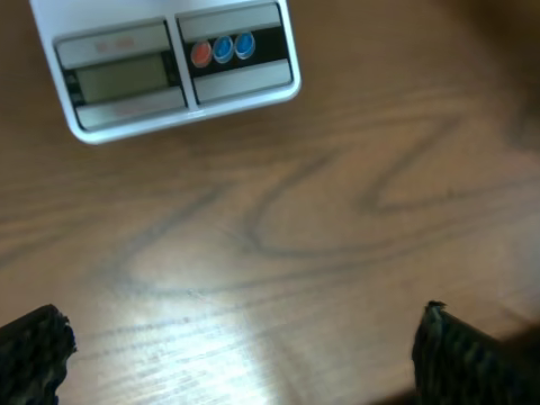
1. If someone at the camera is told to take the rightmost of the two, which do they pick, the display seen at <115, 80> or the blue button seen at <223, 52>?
The blue button.
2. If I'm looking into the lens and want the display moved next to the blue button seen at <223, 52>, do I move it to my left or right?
Left.
